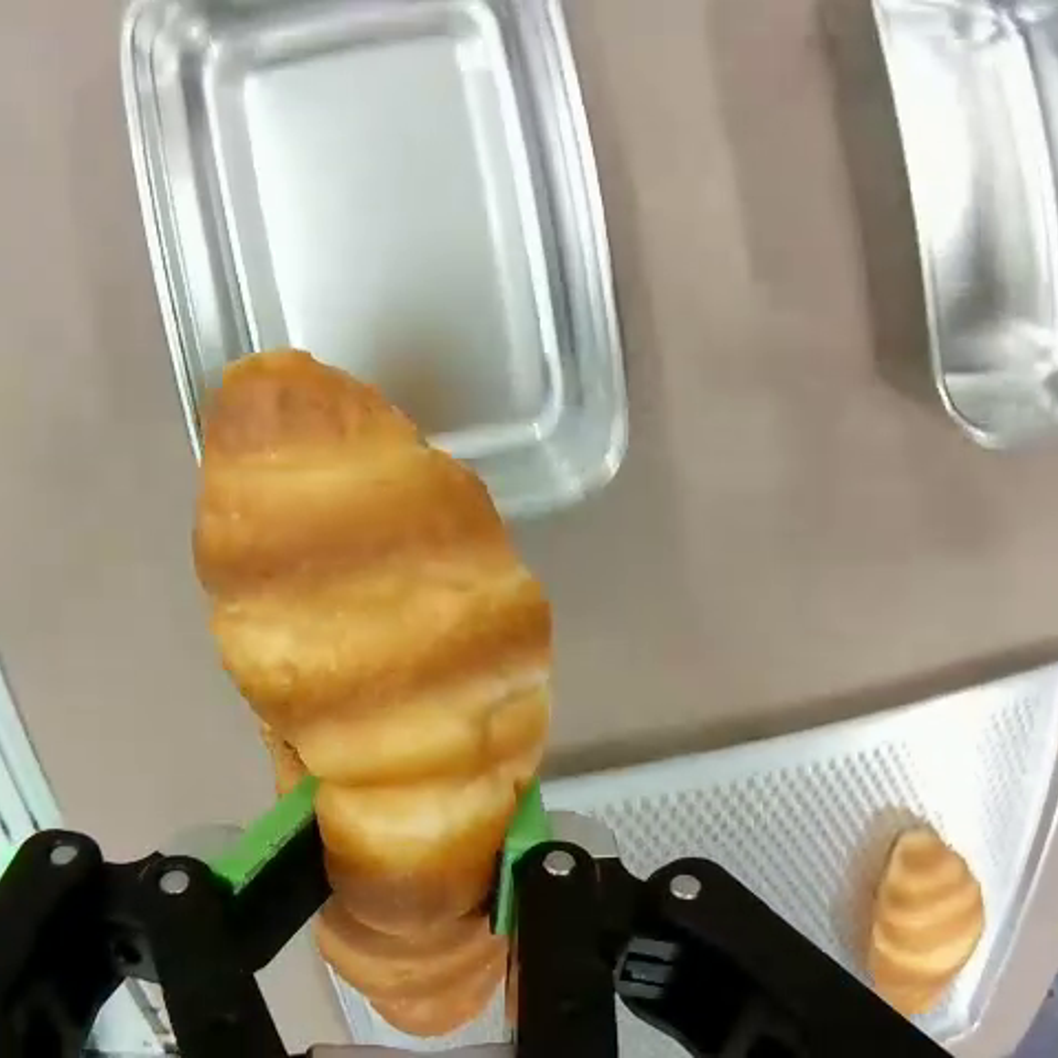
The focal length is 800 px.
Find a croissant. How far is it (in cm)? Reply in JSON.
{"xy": [380, 618], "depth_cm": 10.7}
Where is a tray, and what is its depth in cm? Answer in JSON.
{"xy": [369, 181], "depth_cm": 25.3}
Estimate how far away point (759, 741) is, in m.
0.317
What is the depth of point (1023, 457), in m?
0.278
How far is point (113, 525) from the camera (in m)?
0.295
